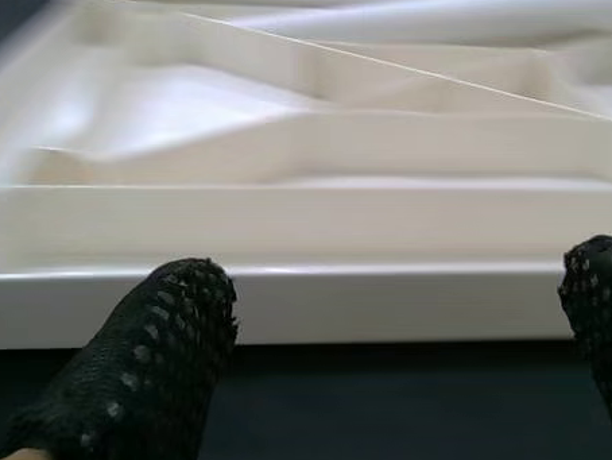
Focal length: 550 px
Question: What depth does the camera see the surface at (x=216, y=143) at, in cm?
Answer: 22.7 cm

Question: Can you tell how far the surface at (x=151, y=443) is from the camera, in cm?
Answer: 6.4 cm

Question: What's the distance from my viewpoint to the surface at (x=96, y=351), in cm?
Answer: 6.9 cm

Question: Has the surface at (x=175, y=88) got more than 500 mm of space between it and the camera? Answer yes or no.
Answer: no

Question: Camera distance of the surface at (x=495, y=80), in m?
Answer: 0.324 m

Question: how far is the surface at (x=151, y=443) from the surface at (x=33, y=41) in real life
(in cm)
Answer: 32.7 cm

